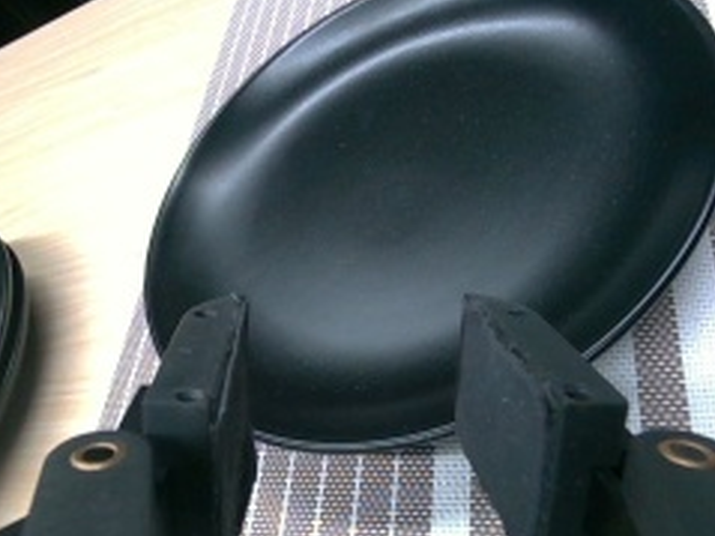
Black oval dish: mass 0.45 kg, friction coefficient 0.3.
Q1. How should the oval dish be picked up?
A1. Grip it gently by the rim and keep it level while lifting.

Q2. how far apart the point at (4, 25) and the plate at (459, 169)
Measure in m. Answer in a sentence.
A2. It's about 1.644 m.

Q3. how much further back is the point at (4, 25) compared to the point at (309, 34)
Measure in m. Tell me briefly.
A3. By about 1.209 m.

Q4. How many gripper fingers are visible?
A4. Two fingers

Q5. What's the z-distance of the plate at (459, 169) from the camera? Measure in m. Answer in a sentence.
A5. The depth is 0.254 m.

Q6. So how far away from us is the point at (285, 211) in this picture? Measure in m. Tell me briefly.
A6. Estimated at 0.281 m.

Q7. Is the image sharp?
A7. No, the image is rather soft and low in resolution.

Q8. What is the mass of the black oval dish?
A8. The black oval dish has a mass of 0.45 kg.

